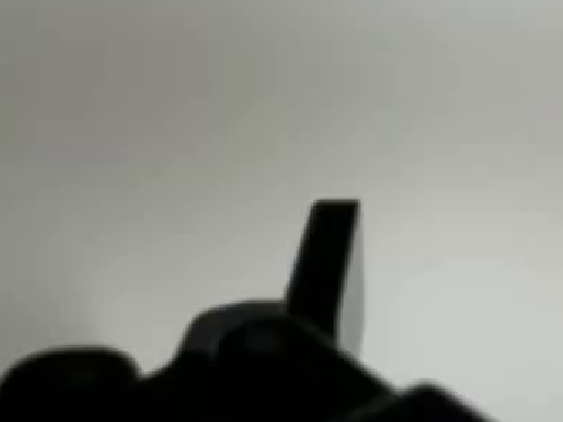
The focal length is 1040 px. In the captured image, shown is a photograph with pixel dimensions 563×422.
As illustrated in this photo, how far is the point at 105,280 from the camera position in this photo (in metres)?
0.613

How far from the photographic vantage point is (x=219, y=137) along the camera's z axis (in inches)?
22.26

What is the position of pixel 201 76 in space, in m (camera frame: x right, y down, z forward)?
(-0.040, -0.070, 0.549)

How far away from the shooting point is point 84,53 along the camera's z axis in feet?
1.789

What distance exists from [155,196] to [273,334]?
1.546ft

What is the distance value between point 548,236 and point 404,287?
0.291ft

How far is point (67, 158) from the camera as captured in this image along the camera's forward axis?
0.575 metres

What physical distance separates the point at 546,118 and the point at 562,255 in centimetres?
9.0

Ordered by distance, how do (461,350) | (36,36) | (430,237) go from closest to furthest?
(36,36) → (430,237) → (461,350)

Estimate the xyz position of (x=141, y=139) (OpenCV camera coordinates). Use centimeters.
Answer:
(-7.2, -3.8, 56.8)

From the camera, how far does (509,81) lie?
0.542m

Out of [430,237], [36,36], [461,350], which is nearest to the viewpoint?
[36,36]

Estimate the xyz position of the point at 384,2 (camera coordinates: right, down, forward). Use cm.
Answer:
(5.2, -10.6, 52.3)

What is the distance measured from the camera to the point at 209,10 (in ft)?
1.741

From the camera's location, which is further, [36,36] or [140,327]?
[140,327]

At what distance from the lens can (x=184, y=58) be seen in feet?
1.784

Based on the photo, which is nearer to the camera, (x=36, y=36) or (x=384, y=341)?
(x=36, y=36)

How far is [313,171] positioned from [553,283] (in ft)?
0.524

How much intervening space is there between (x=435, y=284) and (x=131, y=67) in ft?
0.695

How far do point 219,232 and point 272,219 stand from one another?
0.098 feet

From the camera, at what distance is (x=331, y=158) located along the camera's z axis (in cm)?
57.0

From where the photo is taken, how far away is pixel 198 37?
53.8 centimetres
